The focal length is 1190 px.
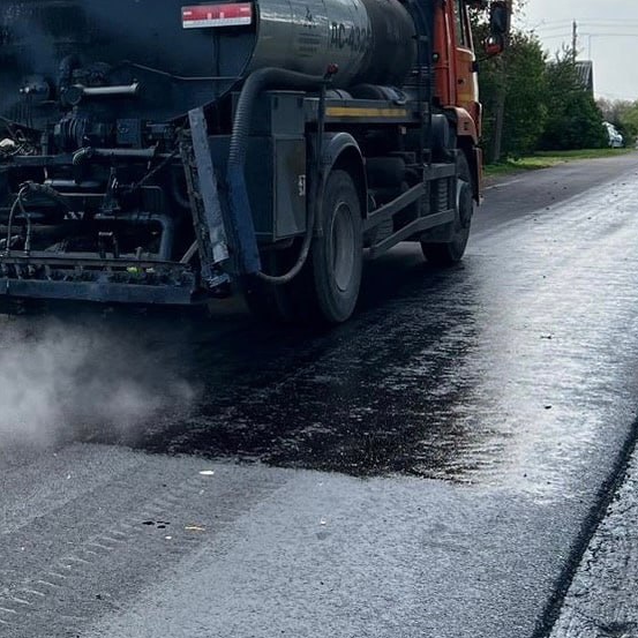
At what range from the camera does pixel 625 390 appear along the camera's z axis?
6913mm

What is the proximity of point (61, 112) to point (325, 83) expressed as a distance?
6.49ft

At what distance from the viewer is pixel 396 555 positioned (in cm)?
440

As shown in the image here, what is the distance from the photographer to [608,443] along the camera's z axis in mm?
5841

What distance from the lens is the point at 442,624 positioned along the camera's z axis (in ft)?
12.5

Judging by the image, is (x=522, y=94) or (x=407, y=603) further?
(x=522, y=94)

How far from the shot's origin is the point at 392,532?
4.63 metres

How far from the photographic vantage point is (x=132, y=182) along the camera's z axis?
24.6 feet

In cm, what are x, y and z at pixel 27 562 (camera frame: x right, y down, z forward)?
(-104, 87, 429)

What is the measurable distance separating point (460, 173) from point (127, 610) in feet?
29.2

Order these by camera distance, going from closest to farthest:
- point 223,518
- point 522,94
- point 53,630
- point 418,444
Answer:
1. point 53,630
2. point 223,518
3. point 418,444
4. point 522,94

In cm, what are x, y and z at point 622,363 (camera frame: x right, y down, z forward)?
(191, 28, 760)

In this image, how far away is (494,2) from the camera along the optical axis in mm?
12296

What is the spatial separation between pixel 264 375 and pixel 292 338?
1121 mm

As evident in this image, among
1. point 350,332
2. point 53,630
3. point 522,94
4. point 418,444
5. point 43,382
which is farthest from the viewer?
point 522,94

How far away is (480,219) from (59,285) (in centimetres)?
1149

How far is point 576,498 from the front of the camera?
503 cm

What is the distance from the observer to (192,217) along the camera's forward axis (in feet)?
23.8

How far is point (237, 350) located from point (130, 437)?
223cm

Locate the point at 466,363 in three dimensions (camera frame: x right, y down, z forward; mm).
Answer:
(931, 279, 7593)

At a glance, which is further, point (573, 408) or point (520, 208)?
point (520, 208)

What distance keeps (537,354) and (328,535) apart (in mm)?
3587

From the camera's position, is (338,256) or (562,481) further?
(338,256)
